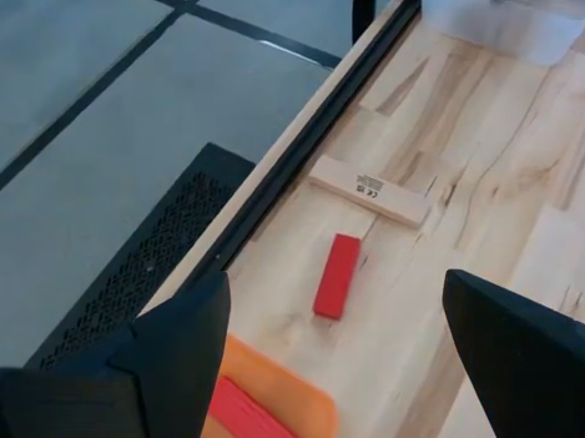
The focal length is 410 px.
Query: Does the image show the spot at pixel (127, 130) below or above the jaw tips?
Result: above
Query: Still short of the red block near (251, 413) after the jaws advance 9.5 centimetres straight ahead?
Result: yes
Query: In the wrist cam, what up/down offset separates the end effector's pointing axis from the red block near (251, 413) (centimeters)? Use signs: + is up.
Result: -19.5
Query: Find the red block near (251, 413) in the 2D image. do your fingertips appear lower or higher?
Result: higher
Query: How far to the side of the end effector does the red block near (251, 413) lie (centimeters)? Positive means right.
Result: -4.8
